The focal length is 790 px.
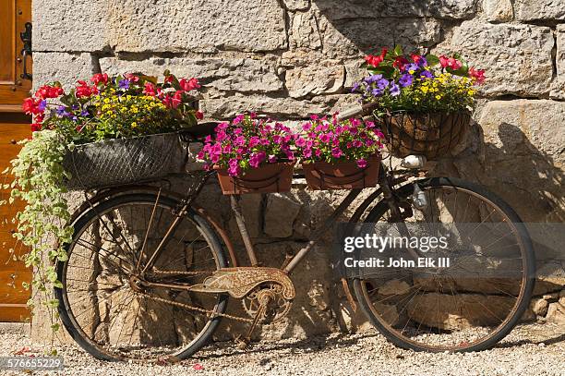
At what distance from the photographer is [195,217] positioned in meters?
4.22

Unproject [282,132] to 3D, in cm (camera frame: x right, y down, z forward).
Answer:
(0, -29, 413)

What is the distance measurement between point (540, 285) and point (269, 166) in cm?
181

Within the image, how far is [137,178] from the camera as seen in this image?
3.97 meters

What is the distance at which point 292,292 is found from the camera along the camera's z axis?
162 inches

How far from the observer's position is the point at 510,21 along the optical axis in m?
4.49

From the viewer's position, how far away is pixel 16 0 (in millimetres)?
4652

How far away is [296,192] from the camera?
4.53 meters

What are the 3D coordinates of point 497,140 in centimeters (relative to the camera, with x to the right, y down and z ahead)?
(123, -27, 452)

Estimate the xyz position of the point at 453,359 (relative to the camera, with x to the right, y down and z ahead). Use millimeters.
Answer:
(886, 888, 4082)

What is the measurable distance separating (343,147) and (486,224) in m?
1.13

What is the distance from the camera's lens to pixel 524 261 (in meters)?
4.12

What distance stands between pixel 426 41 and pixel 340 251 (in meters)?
1.29

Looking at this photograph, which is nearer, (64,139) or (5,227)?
(64,139)

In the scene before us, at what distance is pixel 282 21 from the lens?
14.7 feet

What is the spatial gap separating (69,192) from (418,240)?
2.00 meters

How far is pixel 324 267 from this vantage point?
179 inches

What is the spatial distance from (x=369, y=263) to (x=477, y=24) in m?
1.49

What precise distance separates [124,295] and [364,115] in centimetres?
172
